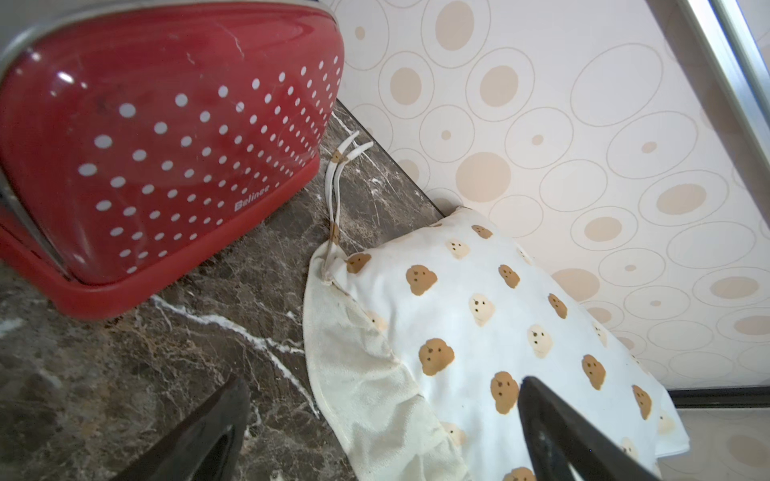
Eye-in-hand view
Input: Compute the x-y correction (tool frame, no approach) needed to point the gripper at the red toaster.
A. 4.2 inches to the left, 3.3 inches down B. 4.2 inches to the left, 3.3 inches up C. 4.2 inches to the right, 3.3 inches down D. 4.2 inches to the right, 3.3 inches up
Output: B
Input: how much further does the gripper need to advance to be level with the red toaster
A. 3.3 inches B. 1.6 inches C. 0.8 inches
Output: A
